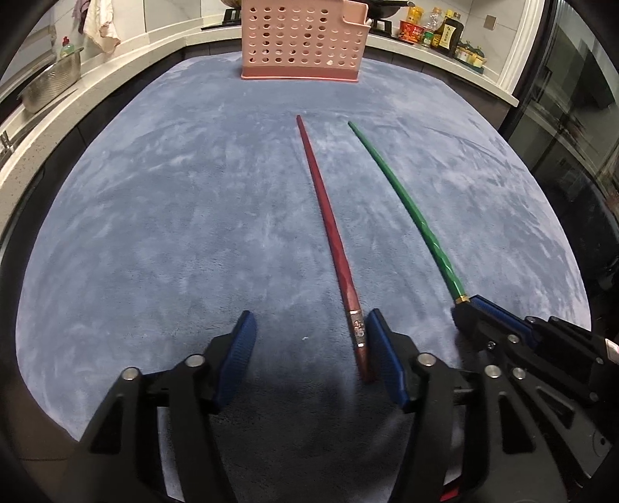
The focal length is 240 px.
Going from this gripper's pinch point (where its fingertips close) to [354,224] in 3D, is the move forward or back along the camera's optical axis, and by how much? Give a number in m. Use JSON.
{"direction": "forward", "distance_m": 0.025}

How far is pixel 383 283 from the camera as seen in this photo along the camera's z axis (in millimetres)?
136

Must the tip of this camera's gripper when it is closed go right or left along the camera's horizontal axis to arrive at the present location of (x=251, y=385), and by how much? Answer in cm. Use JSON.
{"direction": "left", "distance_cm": 2.9}

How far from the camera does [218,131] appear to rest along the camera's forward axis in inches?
7.87

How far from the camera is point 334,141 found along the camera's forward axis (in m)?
0.203

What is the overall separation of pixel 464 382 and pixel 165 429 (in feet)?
0.467

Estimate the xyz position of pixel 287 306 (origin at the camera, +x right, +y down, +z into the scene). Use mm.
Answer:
(-12, 29, 125)

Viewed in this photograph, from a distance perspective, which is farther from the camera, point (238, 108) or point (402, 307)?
point (238, 108)

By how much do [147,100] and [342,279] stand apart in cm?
38.5

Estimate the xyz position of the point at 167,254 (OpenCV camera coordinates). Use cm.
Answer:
(-9.0, 0.2, 13.1)

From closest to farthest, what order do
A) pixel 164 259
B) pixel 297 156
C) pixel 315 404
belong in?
pixel 315 404
pixel 164 259
pixel 297 156

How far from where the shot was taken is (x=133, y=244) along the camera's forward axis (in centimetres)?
13.2

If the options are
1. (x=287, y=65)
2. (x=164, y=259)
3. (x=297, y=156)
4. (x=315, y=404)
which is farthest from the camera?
(x=287, y=65)

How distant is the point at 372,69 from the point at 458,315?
0.481 meters

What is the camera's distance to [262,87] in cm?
26.3

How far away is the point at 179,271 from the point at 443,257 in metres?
0.172

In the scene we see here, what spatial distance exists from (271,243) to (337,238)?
0.041 metres

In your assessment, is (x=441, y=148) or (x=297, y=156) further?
(x=441, y=148)

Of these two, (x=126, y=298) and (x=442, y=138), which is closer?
(x=126, y=298)

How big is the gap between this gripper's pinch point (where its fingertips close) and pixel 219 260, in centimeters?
6.1

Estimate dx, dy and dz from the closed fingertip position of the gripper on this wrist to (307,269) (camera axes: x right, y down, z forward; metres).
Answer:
(-0.001, -0.024, 0.006)

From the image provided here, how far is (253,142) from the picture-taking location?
192mm

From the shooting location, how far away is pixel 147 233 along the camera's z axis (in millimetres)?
137

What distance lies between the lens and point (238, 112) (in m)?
0.221

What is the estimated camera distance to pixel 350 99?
26.2cm

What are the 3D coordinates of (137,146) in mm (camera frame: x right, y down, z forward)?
(-183, -111, 186)

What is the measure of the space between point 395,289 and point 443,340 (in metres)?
0.045
